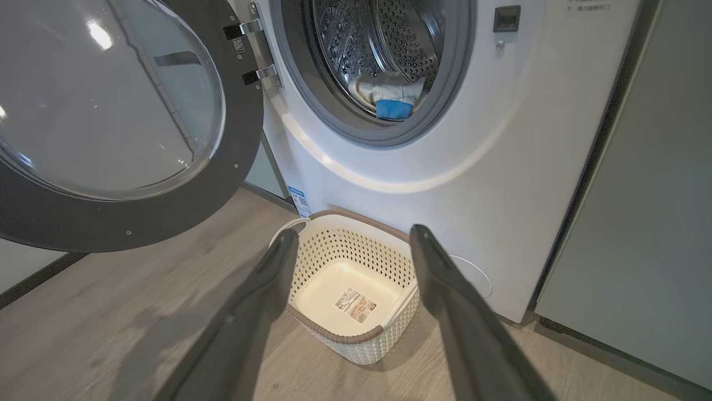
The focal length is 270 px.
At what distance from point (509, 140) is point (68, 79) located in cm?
52.8

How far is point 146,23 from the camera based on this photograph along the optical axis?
341 millimetres

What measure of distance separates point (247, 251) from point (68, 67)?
1.835ft

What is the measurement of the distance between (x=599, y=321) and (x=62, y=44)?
2.490ft

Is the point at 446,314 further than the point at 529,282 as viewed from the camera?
No

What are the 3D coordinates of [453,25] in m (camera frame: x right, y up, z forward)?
(0.099, 0.175, 0.268)

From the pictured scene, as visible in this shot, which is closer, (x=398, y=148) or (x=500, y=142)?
(x=500, y=142)

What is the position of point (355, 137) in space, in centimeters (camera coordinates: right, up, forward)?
(0.1, 10.6, 46.5)

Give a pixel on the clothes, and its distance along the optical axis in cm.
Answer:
(389,97), 48.3 cm

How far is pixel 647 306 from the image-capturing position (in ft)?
0.941

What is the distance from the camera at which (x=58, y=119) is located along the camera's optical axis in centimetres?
32.1

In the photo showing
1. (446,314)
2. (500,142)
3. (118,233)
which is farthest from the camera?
(118,233)

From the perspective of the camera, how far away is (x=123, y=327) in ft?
2.111

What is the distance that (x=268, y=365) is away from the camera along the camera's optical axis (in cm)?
49.9

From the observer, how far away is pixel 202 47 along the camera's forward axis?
1.256ft

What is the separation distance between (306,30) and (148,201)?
374mm

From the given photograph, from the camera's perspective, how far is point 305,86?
1.535 feet

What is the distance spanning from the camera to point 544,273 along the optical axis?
367 millimetres
